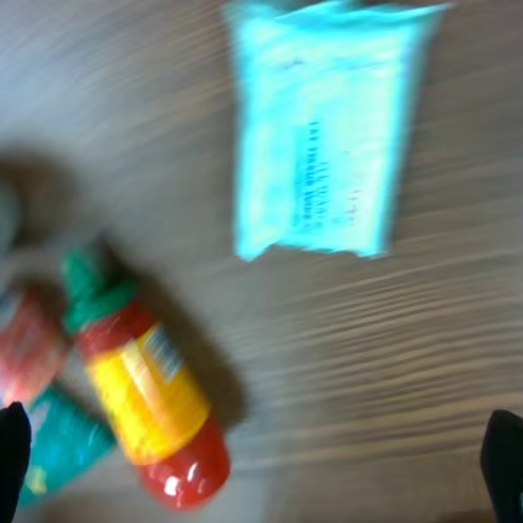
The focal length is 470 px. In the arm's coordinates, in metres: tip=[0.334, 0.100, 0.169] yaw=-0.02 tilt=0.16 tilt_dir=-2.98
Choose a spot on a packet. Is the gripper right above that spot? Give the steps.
Packet: at (329, 57)
Spot straight below the gripper: (306, 193)
Error right in the image ≈ 0.006 m
Error up in the image ≈ 0.062 m
Image right, in the arm's axes = (cos(yaw), sin(yaw)) = (cos(-0.02), sin(-0.02)) = (1.000, -0.020)
Image up, in the arm's axes = (-sin(yaw), cos(yaw)) = (0.020, 1.000)
Move = error right × image right + error up × image up = 0.006 × (1.000, -0.020) + 0.062 × (0.020, 1.000) = (0.007, 0.062) m
Goal = tip + move = (0.334, 0.100) + (0.007, 0.062) = (0.341, 0.162) m
Distance to move = √(0.007² + 0.062²) = 0.062 m
Lined up (within 0.02 m)? 0.062 ≥ 0.02, so no
